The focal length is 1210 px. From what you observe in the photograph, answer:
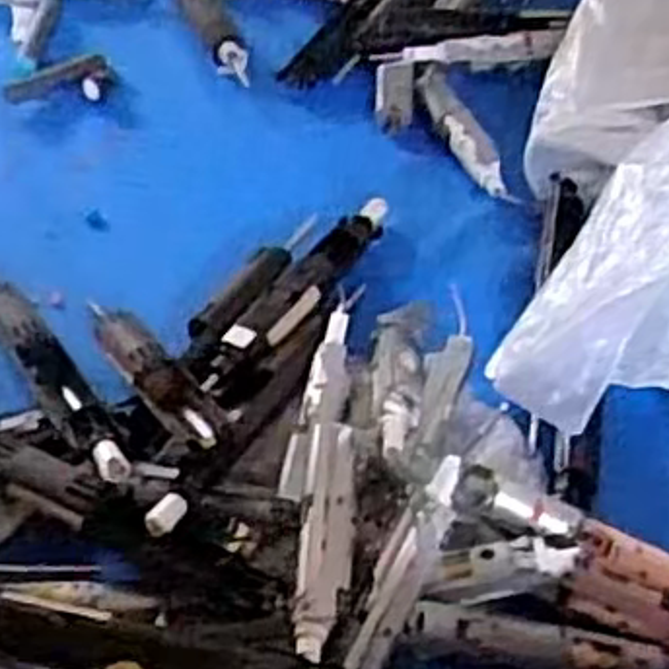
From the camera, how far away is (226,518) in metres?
0.457

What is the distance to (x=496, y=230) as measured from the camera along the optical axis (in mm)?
579

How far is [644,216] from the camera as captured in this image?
39.9 centimetres

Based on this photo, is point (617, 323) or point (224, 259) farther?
point (224, 259)

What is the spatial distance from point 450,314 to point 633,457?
0.099m

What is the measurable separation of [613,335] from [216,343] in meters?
0.193

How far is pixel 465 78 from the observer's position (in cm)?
66.0

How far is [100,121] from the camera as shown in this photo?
25.80 inches

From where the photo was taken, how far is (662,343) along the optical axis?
46.0cm

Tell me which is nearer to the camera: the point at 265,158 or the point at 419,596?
the point at 419,596

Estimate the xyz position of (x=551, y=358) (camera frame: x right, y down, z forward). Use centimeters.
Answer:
(7.0, 0.8, 39.3)

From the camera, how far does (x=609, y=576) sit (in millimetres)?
443

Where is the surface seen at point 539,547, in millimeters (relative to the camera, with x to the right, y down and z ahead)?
(73, 76, 431)

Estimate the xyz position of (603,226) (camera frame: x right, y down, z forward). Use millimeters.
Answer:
(92, -37, 418)

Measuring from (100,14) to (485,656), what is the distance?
46.1 cm

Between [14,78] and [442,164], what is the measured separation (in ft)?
0.807

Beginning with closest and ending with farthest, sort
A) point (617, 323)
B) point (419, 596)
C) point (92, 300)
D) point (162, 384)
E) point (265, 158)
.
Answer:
point (617, 323)
point (419, 596)
point (162, 384)
point (92, 300)
point (265, 158)

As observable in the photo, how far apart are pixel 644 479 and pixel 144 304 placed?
23.6cm

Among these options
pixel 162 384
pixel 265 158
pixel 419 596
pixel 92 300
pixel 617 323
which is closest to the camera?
pixel 617 323

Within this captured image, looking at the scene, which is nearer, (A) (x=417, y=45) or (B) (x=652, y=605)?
(B) (x=652, y=605)

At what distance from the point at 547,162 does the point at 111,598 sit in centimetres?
30.8

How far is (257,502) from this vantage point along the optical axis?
1.514ft

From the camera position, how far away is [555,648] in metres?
0.425
